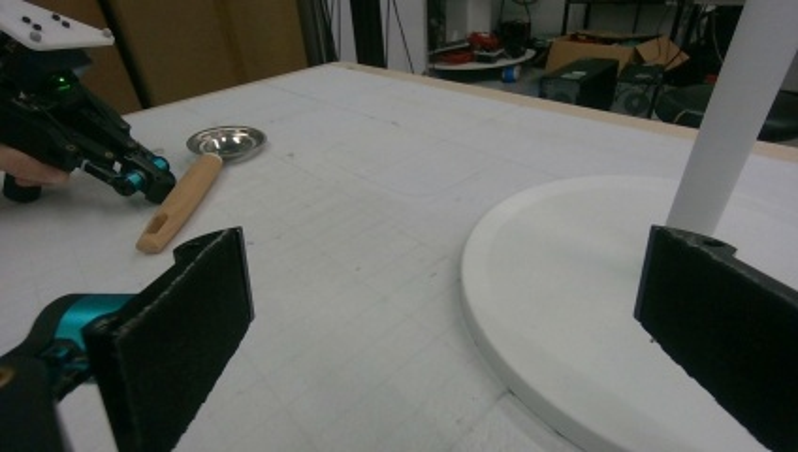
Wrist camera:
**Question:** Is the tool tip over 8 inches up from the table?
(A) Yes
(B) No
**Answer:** (B) No

